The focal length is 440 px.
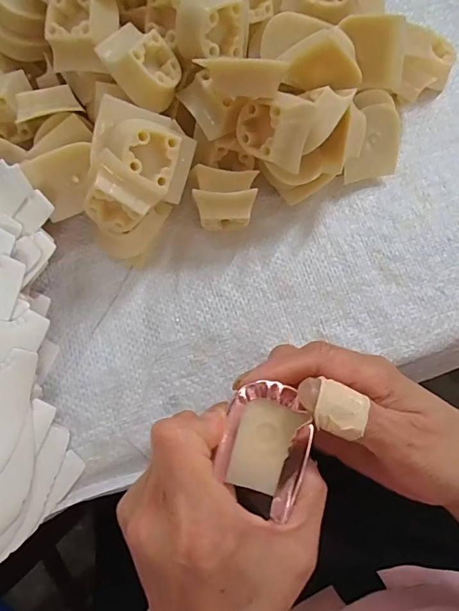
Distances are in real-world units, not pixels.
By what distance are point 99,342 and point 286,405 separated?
0.135m

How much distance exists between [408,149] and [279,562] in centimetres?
28.0

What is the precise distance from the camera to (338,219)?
30.3cm

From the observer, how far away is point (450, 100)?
1.080ft

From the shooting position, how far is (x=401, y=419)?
0.192 m

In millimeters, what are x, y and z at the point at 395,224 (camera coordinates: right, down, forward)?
(114, -55, 302)

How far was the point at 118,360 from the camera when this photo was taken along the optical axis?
27.3cm

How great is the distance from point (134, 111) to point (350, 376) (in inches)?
7.14

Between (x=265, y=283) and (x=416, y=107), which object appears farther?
(x=416, y=107)

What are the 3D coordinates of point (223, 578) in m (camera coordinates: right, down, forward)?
(-0.002, 0.101, 0.163)

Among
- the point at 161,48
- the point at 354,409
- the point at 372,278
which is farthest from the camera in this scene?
the point at 372,278

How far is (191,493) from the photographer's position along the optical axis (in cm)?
16.0

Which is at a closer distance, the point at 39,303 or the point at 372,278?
the point at 39,303

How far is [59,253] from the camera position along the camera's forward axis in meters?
0.292

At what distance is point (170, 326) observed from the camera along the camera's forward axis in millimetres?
279

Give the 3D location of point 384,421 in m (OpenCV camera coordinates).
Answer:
(0.067, 0.050, 0.190)

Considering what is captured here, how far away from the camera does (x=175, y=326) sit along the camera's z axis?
0.914 feet

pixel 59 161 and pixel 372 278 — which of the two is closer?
pixel 59 161

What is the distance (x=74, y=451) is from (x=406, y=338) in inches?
8.38

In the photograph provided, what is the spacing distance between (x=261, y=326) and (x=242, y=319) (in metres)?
0.013

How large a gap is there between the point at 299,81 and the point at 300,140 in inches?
2.20

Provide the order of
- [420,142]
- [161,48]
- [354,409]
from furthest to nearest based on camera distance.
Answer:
1. [420,142]
2. [161,48]
3. [354,409]

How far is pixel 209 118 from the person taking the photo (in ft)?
0.860
